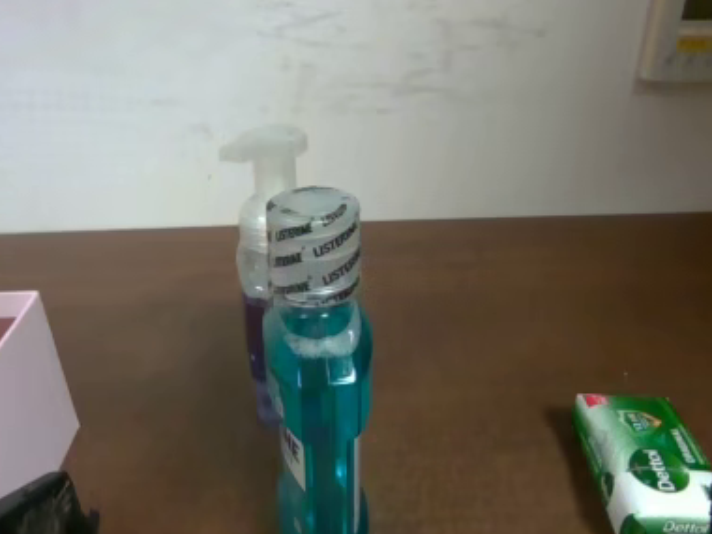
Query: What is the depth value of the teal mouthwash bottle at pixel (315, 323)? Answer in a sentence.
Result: The camera is 8.0 inches from the teal mouthwash bottle at pixel (315, 323).
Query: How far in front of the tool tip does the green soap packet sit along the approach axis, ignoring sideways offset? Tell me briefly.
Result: 6.1 inches more.
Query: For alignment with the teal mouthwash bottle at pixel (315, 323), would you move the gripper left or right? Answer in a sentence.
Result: That's left.
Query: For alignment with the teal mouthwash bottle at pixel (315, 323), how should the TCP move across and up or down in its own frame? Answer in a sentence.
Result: To line the gripper up with the teal mouthwash bottle at pixel (315, 323) in its own frame, it should move 0.8 inches left and 1.0 inches down.
